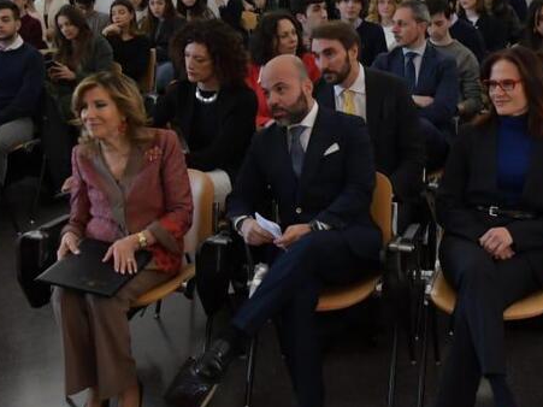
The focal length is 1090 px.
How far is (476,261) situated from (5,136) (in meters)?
3.46

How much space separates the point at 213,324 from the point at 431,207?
3.61ft

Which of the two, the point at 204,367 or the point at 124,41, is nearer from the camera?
the point at 204,367

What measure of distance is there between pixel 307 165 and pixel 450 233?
584 mm

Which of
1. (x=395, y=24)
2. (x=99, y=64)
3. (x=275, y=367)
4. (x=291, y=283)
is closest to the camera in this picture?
(x=291, y=283)

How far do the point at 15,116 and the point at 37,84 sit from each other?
0.22 meters

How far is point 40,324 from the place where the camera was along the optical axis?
5.04 meters

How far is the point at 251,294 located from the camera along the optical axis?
3.94 m

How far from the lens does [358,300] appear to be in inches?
152

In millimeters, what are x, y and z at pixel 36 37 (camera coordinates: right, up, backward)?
(-1751, 1250, -8385)

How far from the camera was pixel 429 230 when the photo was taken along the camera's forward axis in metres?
4.37

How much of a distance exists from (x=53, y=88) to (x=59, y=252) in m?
2.73

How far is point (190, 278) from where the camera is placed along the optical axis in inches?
170

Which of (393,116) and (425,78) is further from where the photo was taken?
(425,78)

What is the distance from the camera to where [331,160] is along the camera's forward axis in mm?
4013

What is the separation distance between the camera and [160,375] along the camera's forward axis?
4417 mm

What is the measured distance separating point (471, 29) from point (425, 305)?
11.1ft

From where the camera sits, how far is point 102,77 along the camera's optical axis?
404 centimetres

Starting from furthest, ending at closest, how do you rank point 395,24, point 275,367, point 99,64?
point 99,64 > point 395,24 > point 275,367

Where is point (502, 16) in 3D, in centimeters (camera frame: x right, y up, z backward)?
(162, 131, -751)

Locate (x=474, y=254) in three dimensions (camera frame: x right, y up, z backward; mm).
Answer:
(687, -174, -3678)

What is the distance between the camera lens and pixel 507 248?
3.66 metres

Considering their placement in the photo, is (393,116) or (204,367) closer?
(204,367)
